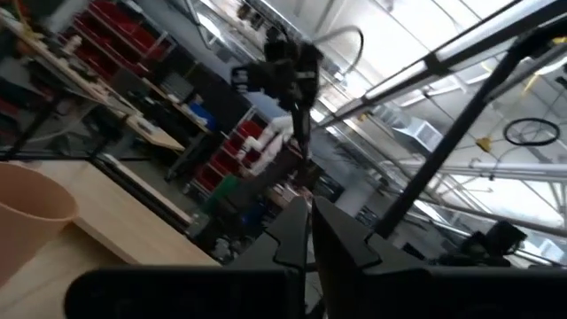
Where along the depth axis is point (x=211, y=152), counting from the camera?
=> That's 153.6 in.
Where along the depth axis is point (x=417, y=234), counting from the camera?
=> That's 177.2 in.
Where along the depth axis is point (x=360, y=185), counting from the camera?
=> That's 182.1 in.
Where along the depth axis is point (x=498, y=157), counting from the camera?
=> That's 128.4 in.
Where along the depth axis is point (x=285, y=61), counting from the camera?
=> That's 21.9 in.
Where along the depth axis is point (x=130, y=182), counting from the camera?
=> That's 30.4 in.
